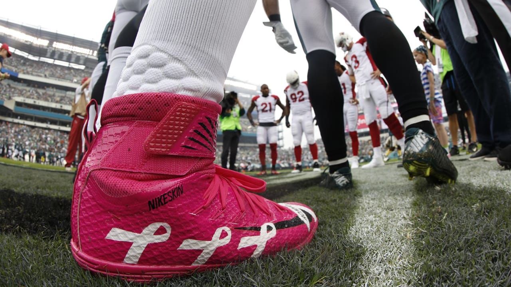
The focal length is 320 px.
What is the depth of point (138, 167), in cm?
60.6
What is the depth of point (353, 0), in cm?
122.0
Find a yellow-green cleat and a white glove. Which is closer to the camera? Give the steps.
Yellow-green cleat: at (427, 158), depth ≈ 97.6 cm
White glove: at (282, 36), depth ≈ 149.5 cm
Comparison: 97.6 < 149.5
Closer: yellow-green cleat
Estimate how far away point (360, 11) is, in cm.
120.4
